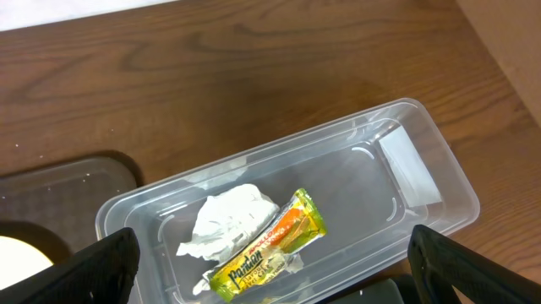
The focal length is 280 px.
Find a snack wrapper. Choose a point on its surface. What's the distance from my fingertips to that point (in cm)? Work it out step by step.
Where the fingertips would meet: at (267, 251), depth ≈ 9.5 cm
Snack wrapper: at (296, 228), depth ≈ 28.1 cm
Ahead = object depth − fingertip depth = 28.1 − 9.5 = 18.6 cm
Right of the fingertips ≈ 2.9 cm
Down from the fingertips ≈ 4.5 cm
Total distance = √(ahead² + right² + down²) = √(18.6² + 2.9² + 4.5²) = 19.4 cm
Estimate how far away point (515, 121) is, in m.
0.40
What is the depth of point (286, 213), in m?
0.28
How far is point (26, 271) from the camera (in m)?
0.27
